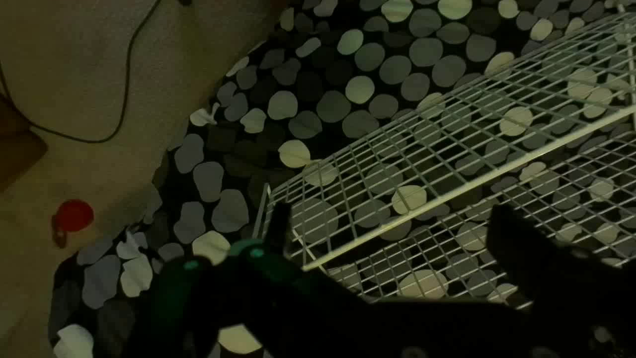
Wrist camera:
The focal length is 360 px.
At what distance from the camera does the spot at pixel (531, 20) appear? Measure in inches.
19.4 in from the camera.
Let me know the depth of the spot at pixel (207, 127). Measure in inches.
27.0 in.
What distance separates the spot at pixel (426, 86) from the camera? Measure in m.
About 0.522 m from the camera.
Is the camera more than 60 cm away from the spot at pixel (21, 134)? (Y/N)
Y.
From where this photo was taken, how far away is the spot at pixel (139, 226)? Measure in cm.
It's about 80.0 cm away.
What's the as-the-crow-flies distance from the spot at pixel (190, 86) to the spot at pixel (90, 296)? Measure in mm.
It's about 744 mm.
